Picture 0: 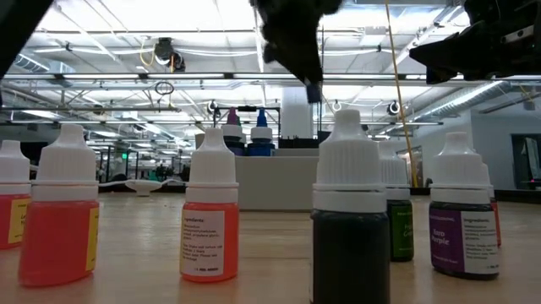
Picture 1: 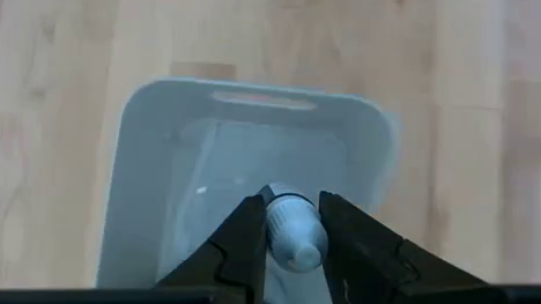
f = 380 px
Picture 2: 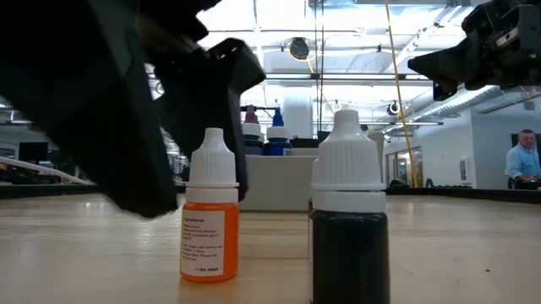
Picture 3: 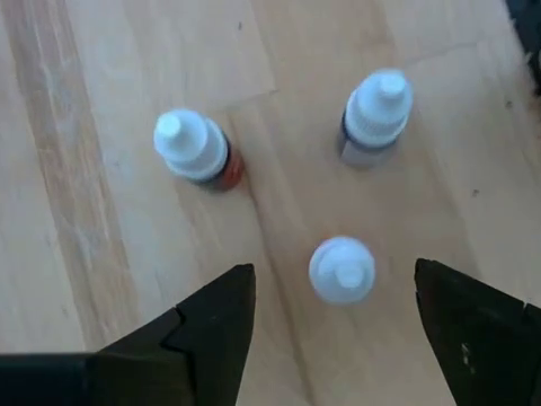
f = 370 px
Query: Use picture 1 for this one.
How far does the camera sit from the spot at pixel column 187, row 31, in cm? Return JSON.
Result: {"answer_cm": 25.8}
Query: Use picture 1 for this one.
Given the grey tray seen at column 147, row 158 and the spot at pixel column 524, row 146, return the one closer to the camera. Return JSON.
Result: {"answer": "grey tray seen at column 147, row 158"}
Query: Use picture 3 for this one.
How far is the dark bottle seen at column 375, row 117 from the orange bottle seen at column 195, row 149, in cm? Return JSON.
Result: {"answer_cm": 4.6}
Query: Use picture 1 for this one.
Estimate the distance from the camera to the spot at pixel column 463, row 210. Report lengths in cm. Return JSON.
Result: {"answer_cm": 24.7}
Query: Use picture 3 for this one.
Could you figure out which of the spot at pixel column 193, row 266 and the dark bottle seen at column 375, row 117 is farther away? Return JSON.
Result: {"answer": "spot at pixel column 193, row 266"}
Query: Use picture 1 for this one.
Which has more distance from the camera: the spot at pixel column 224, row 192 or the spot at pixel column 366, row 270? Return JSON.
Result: {"answer": "spot at pixel column 224, row 192"}
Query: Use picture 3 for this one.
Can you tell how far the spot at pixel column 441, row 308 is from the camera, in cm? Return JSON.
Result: {"answer_cm": 8.7}
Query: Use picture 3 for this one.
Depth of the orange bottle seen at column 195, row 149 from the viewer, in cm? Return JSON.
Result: {"answer_cm": 9.5}
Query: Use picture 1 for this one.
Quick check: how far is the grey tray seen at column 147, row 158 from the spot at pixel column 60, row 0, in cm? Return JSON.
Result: {"answer_cm": 15.0}
